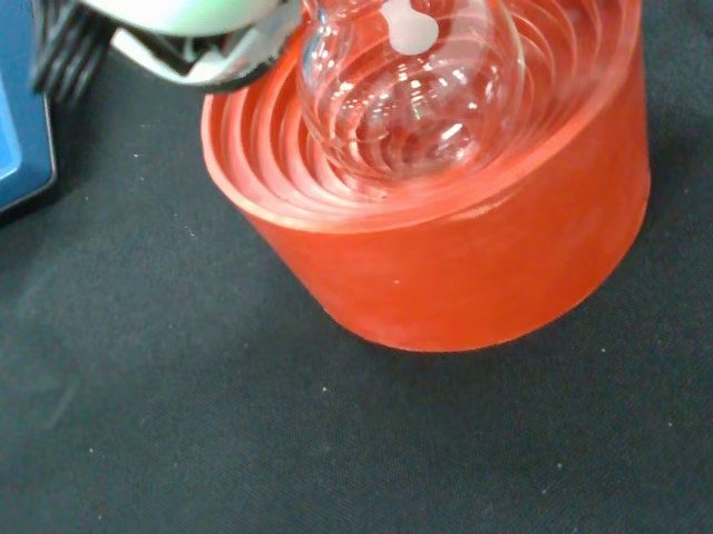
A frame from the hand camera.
the point at <248, 159> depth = 15.1 cm
more distant: the point at <652, 457> or the point at <655, 257> = The point at <655, 257>
depth at the point at <25, 484> = 18.0 cm
the point at <520, 288> camera depth = 13.8 cm
